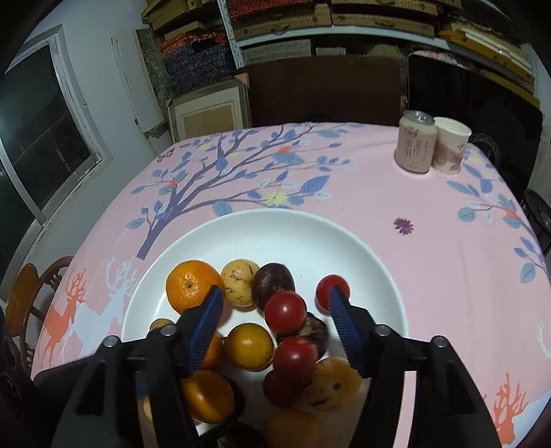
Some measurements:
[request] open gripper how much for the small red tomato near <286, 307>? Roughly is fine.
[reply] The small red tomato near <286, 307>: about 1 in.
